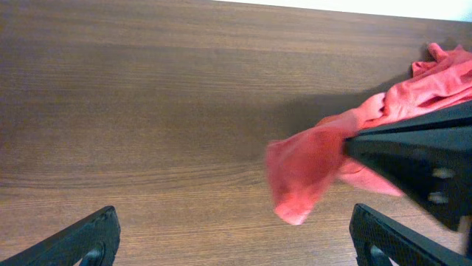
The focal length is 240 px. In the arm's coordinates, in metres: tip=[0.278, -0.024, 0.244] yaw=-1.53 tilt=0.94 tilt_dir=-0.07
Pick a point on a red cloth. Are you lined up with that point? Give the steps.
Red cloth: pixel (307, 162)
Where the gripper would land if it went straight down: (206, 245)
Gap right in the image ≈ 0.067 m
Gap up in the image ≈ 0.053 m
Image right, in the arm's axes = (cos(yaw), sin(yaw)) = (cos(-1.53), sin(-1.53)) = (0.041, -0.999)
Image up, in the arm's axes = (-sin(yaw), cos(yaw)) = (0.999, 0.041)
Move = gap right × image right + gap up × image up = 0.067 × (0.041, -0.999) + 0.053 × (0.999, 0.041) = (0.056, -0.065) m
New position = tip + move = (0.278, -0.024) + (0.056, -0.065) = (0.334, -0.089) m
Length of the move = √(0.056² + (-0.065)²) = 0.086 m
Lined up (within 0.02 m)? 0.086 ≥ 0.02, so no
